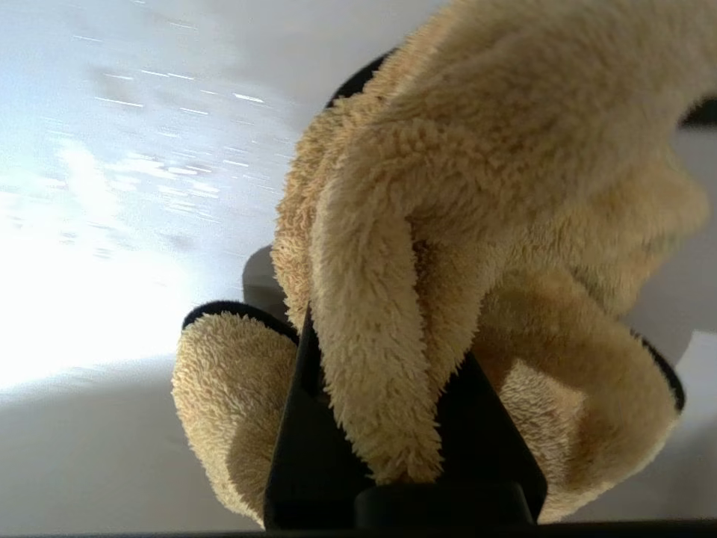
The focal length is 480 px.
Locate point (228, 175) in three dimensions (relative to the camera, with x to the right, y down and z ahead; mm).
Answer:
(-44, -32, 161)

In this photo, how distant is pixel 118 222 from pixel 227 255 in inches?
1.66

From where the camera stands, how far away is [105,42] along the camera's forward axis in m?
0.147

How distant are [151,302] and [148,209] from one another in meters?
0.037

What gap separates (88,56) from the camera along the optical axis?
0.149 metres

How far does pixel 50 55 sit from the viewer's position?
0.488ft

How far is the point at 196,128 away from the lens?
0.156 metres

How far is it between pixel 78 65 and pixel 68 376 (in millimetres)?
122

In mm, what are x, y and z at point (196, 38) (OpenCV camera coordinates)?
(-50, -71, 145)

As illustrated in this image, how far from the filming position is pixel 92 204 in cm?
16.8

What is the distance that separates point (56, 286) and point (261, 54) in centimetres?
11.6

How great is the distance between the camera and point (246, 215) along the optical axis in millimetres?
166

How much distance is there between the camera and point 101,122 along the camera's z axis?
6.19 inches

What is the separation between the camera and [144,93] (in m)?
0.153

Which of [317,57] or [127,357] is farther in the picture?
[127,357]

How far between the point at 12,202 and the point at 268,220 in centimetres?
9.2

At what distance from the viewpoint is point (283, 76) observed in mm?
147

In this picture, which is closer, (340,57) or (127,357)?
(340,57)

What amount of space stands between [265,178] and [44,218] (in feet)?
0.276

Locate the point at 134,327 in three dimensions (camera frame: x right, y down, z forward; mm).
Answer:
(-89, 23, 186)
